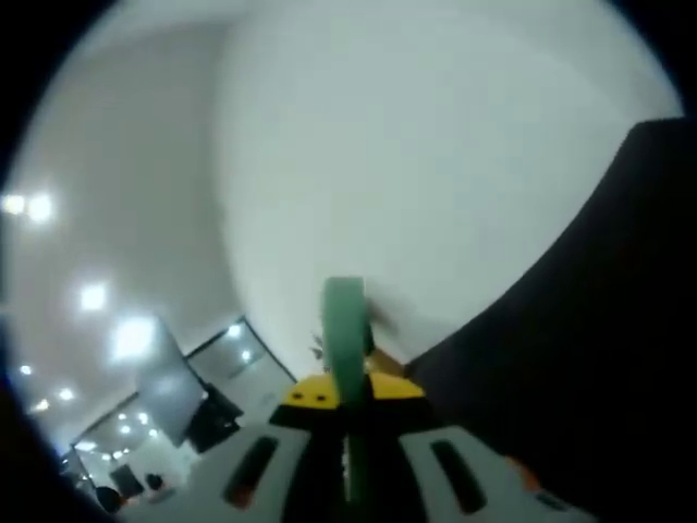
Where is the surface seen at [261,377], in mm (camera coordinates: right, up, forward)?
(-1149, -1394, 2336)

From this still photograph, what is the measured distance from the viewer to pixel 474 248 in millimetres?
448

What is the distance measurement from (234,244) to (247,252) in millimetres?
250

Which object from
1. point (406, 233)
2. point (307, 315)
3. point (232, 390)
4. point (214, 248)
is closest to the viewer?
point (406, 233)

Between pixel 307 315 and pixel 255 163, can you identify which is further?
pixel 307 315

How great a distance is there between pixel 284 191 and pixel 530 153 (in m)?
0.776

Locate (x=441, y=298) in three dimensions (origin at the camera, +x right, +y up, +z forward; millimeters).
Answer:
(223, -94, 569)

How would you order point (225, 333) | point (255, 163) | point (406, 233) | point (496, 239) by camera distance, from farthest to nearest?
point (225, 333), point (255, 163), point (406, 233), point (496, 239)

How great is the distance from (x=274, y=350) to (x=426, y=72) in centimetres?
275.8

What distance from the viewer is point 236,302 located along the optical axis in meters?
2.449

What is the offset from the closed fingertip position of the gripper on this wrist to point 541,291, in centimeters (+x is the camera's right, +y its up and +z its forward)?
(28.3, 0.9, 14.7)

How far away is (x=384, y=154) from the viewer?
1.552 ft

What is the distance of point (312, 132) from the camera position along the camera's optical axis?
571 mm

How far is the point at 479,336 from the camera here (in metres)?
0.406

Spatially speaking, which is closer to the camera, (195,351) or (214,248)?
(214,248)

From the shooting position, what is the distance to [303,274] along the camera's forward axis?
998 millimetres

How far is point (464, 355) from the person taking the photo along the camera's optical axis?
1.312 feet

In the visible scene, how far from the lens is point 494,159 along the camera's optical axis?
0.331m

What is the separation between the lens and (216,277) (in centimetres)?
202.4

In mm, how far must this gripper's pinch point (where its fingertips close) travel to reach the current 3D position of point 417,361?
670

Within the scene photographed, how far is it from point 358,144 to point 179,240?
1785 millimetres

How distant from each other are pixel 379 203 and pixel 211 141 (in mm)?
1284

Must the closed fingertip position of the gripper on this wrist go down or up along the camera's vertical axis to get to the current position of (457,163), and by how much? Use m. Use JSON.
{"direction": "up", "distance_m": 0.246}

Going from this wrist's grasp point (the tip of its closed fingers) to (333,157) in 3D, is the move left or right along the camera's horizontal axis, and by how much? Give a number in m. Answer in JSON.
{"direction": "left", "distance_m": 0.074}

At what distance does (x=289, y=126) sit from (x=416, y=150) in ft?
1.436

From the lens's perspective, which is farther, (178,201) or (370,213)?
(178,201)

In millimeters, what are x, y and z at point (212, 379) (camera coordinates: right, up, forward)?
(-1764, -1439, 2112)
